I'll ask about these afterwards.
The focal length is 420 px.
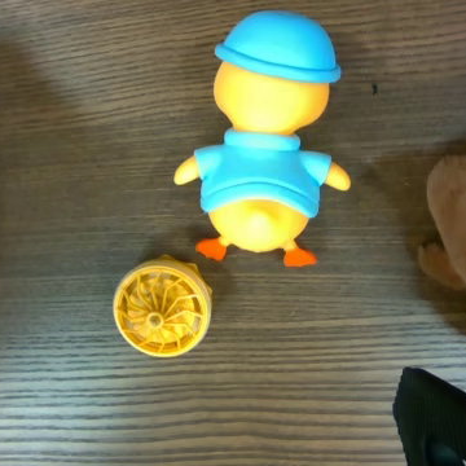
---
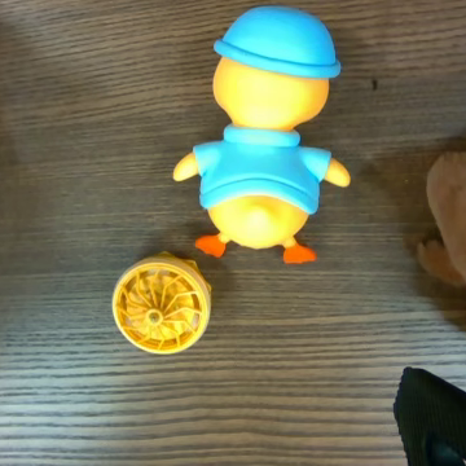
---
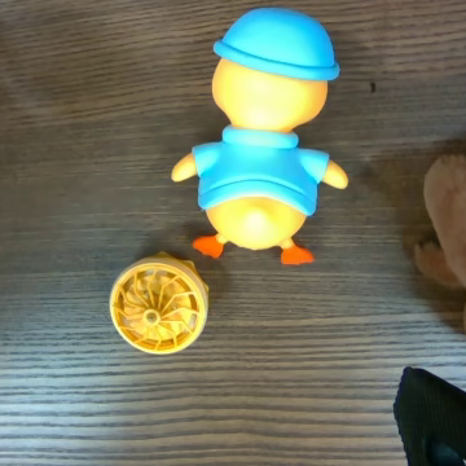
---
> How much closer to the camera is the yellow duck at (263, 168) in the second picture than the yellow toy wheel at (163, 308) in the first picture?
4.0 centimeters
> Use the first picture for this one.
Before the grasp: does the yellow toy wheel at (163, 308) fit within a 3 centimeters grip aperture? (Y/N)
N
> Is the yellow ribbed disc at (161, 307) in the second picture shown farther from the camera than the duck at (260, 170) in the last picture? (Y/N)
Y
